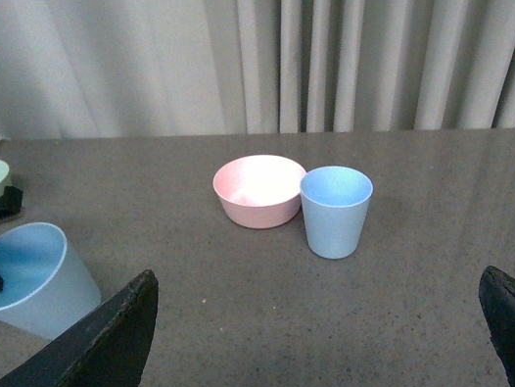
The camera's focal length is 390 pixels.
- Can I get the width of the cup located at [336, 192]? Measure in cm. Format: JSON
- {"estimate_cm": 6.5}
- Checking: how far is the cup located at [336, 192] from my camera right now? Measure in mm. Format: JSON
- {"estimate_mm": 456}
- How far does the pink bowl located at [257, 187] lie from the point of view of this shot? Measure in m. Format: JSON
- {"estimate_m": 0.550}
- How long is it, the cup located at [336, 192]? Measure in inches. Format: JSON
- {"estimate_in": 4.1}
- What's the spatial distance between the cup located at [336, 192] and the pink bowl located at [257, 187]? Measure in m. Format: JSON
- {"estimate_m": 0.136}
